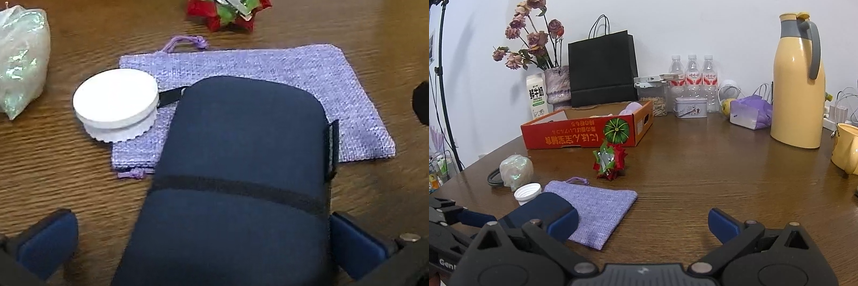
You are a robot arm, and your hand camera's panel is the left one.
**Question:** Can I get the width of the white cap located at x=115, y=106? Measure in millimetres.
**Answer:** 40 millimetres.

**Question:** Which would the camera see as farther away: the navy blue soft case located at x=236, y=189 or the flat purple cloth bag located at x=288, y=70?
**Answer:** The flat purple cloth bag.

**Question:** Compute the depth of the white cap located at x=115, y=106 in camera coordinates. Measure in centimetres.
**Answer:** 17.8 centimetres.

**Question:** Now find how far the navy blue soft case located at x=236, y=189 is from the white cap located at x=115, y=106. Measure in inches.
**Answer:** 2.8 inches.

